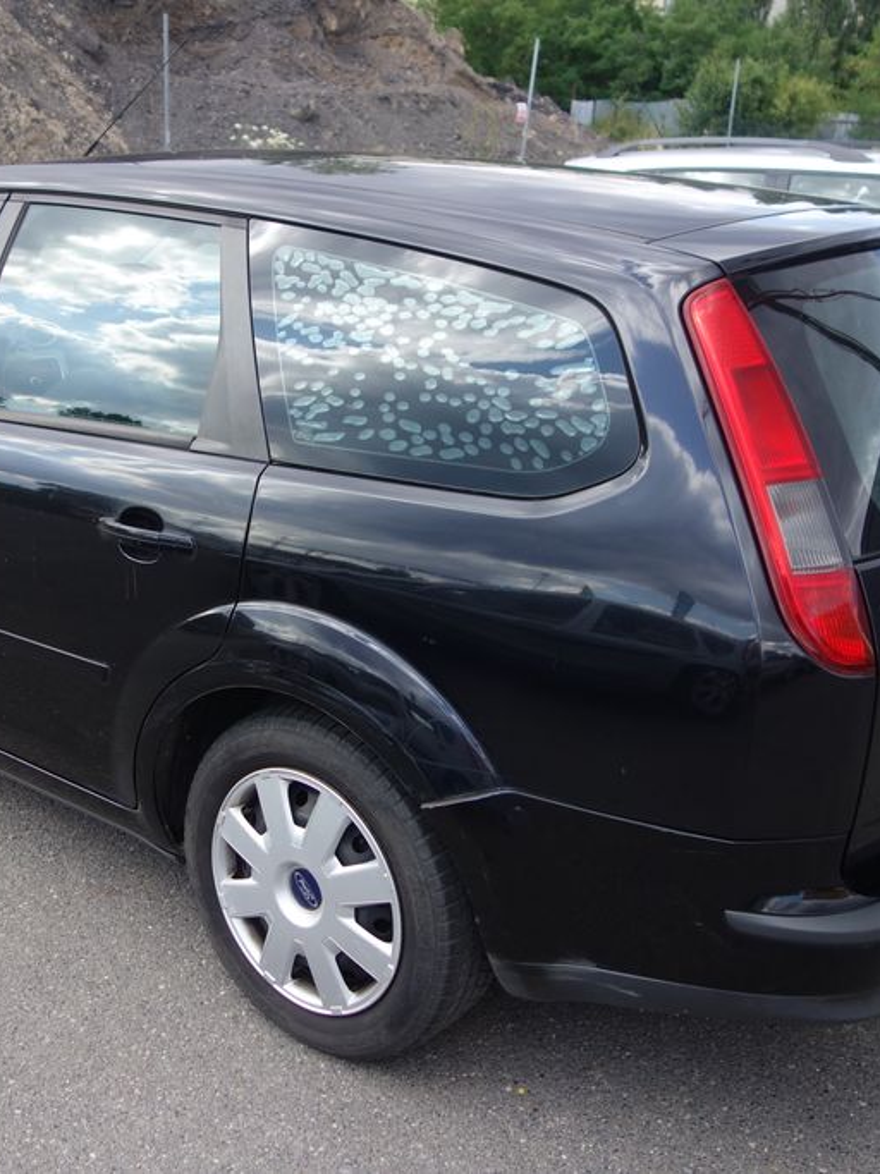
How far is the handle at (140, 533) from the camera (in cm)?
233.0
